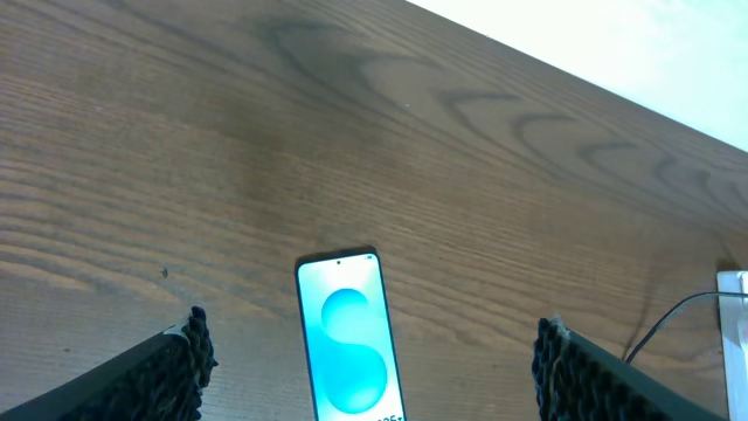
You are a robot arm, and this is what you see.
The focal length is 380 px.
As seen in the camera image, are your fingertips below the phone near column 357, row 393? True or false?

False.

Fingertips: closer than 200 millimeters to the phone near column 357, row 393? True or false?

False.

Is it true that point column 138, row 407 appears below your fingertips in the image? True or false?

True.

